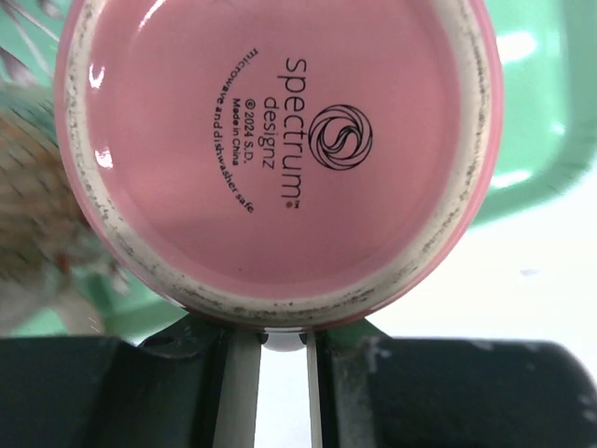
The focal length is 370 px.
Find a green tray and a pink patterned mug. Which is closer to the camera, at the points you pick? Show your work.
Green tray: at (546, 36), depth ≈ 18.7 cm
Pink patterned mug: at (281, 161), depth ≈ 7.6 cm
Compare the depths: 7.6 < 18.7
Closer: pink patterned mug
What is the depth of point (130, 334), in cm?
19.9
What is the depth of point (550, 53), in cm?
19.0
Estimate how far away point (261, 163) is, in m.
0.077
